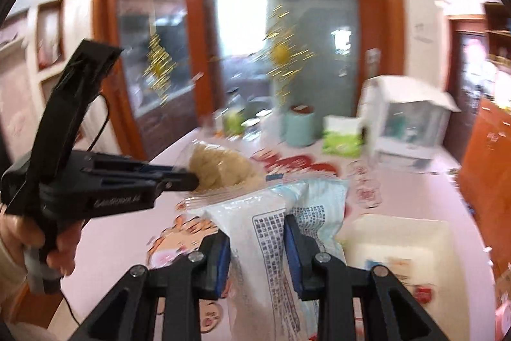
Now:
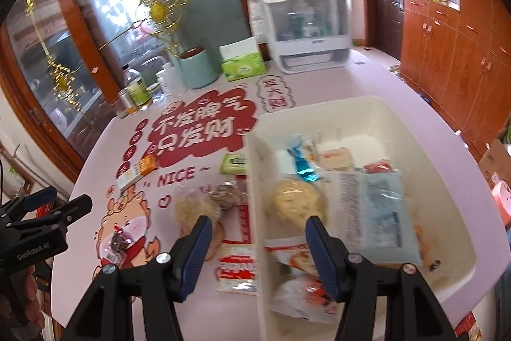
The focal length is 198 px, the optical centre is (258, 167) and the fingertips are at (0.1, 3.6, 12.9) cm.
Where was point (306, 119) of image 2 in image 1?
[393, 228]
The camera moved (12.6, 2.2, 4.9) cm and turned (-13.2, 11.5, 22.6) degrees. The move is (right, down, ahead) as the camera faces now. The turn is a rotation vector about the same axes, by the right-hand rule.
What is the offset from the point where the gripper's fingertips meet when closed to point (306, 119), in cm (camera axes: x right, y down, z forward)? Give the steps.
In image 1: (393, 228)
Lens distortion: too large to triangulate
Depth by eye ≈ 30.7 cm
Right of the camera ≈ 7.9 cm
Down from the camera ≈ -7.8 cm
Offset = (right, down, depth) - fingertips = (7.9, -7.8, 30.7) - (0.1, 3.6, 12.9) = (7.8, -11.4, 17.8) cm
Between the fingers? no
